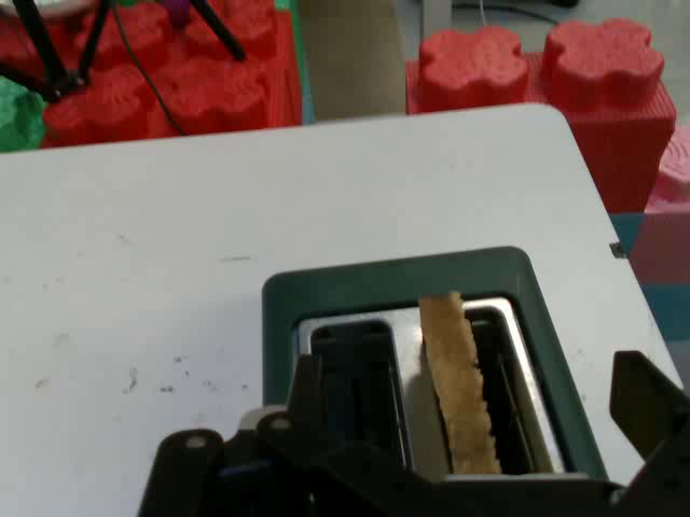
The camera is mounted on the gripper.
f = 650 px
Range to point (x=64, y=60)? -> ~88.7 centimeters
From the camera's point of view, which is nearer: the toast @ (x=461, y=389) or the toaster @ (x=323, y=293)? -> The toast
Let me know whether point (x=5, y=41) is farther from the camera than 200 centimeters. -> Nope
